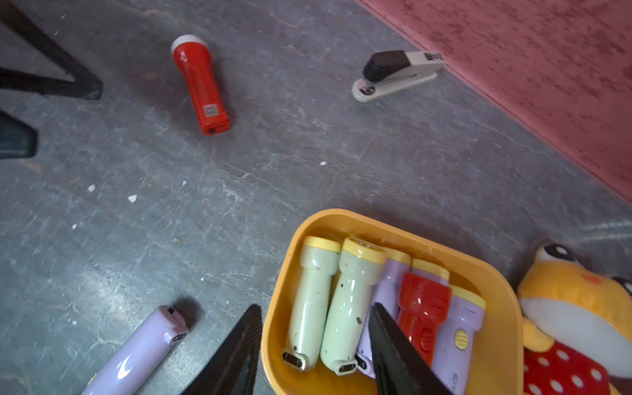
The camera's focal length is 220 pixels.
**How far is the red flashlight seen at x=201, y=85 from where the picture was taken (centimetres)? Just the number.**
28.5

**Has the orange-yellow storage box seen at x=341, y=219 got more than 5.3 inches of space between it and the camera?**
Yes.

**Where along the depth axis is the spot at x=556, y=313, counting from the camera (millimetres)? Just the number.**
240

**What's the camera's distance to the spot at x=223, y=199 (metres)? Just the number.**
0.282

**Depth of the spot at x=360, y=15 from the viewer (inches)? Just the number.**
15.8

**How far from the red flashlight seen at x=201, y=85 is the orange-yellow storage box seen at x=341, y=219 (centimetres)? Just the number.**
23.7

